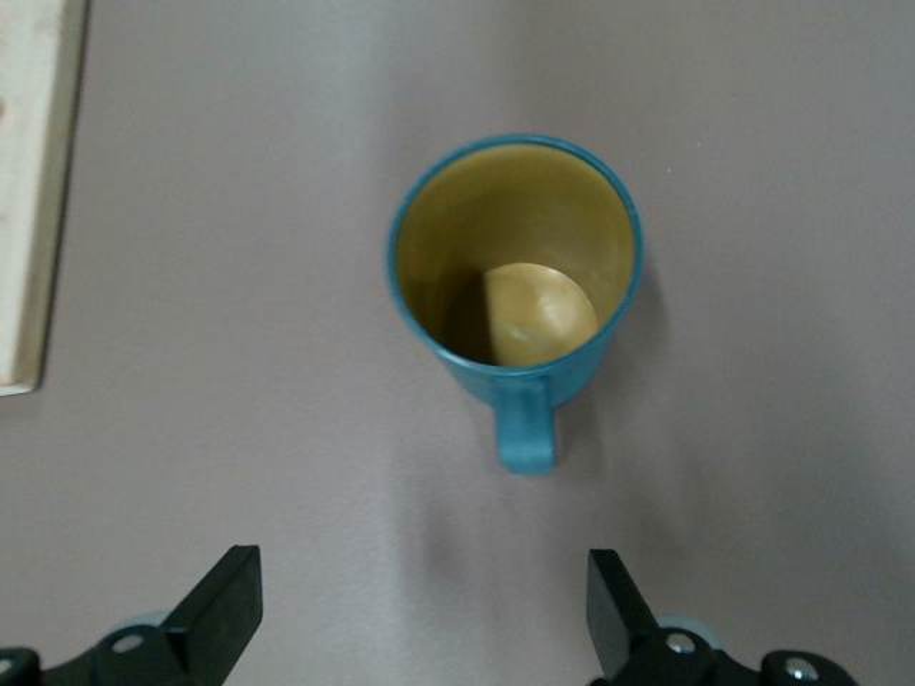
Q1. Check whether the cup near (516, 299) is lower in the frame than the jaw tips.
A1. No.

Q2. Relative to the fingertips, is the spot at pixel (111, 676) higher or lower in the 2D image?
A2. Lower.

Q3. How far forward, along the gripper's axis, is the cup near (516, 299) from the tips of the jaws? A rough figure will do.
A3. 0.10 metres.

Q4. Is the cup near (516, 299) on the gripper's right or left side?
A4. Right.

